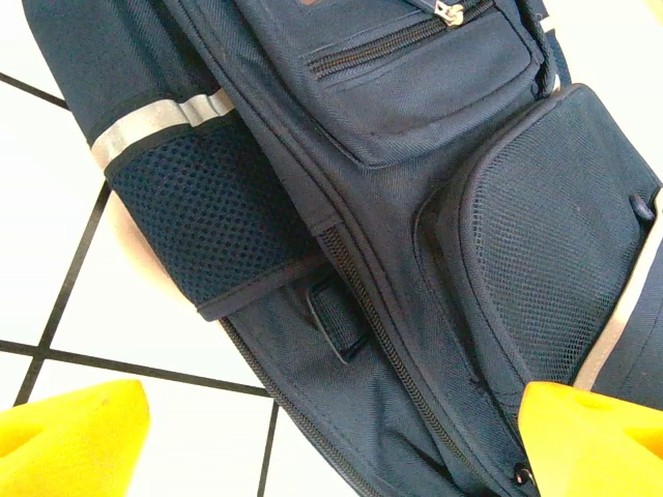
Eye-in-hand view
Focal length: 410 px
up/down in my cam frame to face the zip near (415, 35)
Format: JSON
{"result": "up"}
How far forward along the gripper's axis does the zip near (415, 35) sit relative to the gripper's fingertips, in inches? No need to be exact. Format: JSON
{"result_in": 6}
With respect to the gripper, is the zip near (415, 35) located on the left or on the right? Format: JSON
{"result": "right"}
